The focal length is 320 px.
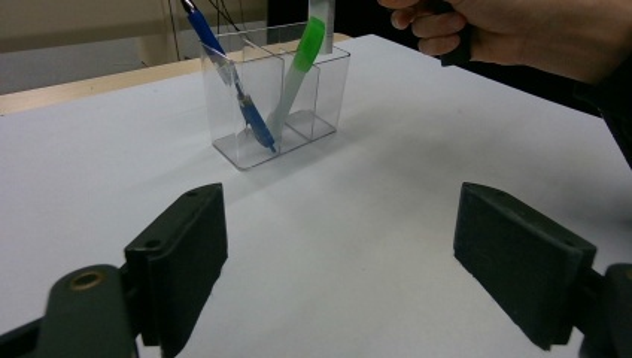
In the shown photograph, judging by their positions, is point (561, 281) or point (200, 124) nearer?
point (561, 281)

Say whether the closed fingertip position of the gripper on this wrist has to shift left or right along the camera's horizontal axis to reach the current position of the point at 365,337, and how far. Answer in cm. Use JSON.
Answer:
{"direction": "right", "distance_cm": 2.0}

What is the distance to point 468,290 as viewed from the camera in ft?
0.74

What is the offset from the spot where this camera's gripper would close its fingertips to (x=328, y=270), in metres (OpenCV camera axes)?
(-0.001, 0.057, 0.114)

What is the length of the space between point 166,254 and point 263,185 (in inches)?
8.81

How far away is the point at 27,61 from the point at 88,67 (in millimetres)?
352

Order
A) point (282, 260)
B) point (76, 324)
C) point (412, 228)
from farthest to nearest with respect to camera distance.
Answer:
point (412, 228) > point (282, 260) > point (76, 324)

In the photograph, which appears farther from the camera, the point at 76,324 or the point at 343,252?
the point at 343,252

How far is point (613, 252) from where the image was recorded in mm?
267

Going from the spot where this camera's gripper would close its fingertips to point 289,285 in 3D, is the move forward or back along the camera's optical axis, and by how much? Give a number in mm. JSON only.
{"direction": "forward", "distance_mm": 102}

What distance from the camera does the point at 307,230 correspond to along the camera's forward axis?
0.828 feet

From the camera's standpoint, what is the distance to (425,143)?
1.201ft

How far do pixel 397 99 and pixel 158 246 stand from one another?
0.42m

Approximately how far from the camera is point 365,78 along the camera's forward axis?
0.49m

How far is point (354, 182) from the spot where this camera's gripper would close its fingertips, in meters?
0.19

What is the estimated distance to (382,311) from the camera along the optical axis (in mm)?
208

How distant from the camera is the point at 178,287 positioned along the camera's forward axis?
2.65 inches

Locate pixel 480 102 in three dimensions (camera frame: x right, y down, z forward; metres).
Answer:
(0.239, -0.112, 0.467)

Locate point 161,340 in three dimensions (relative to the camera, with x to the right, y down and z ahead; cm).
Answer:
(-3.3, 3.4, 6.8)

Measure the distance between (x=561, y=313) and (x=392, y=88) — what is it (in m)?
0.44

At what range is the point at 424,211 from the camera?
0.28 metres

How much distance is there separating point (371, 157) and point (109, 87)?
36.7 centimetres

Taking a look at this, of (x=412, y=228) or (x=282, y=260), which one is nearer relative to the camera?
(x=282, y=260)

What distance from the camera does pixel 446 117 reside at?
41.9 centimetres

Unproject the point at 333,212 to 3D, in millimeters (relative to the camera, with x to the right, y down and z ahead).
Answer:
(14, 28, 270)

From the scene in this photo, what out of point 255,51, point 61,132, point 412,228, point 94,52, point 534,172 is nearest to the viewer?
point 412,228

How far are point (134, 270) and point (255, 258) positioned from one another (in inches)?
6.63
